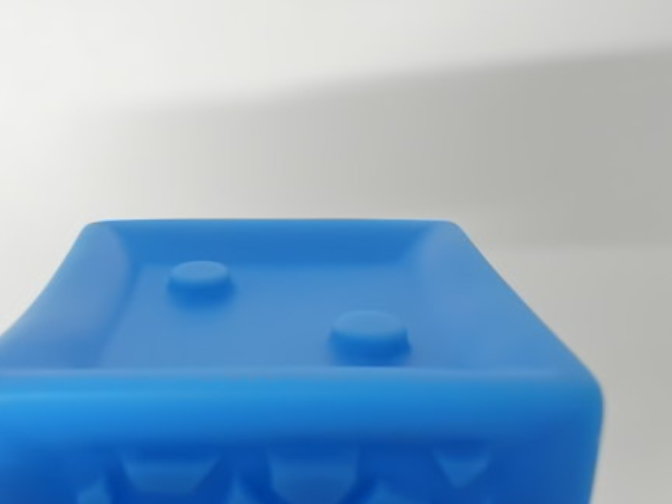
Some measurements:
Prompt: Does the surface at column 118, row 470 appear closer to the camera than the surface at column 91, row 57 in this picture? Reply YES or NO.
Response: YES

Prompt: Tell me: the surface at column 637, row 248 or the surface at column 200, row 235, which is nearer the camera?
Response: surface at column 200, row 235

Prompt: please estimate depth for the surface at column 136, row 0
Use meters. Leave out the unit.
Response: 0.221

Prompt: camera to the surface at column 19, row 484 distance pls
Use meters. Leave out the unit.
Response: 0.070

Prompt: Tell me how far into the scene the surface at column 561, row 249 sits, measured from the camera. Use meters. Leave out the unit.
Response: 0.250

